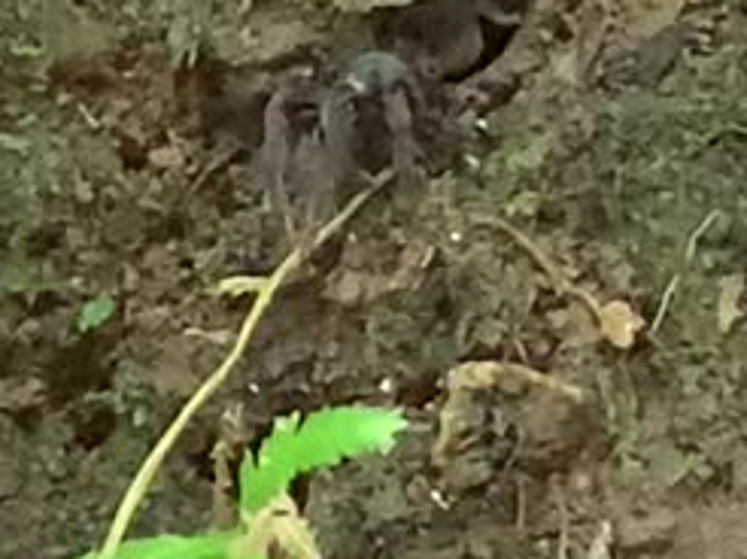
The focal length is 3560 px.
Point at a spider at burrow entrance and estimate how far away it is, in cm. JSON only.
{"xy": [338, 138], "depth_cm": 99.3}
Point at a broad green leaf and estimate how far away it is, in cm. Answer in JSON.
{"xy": [314, 448], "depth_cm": 91.4}
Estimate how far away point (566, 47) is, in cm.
99.8
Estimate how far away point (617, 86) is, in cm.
99.0
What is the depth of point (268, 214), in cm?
100.5
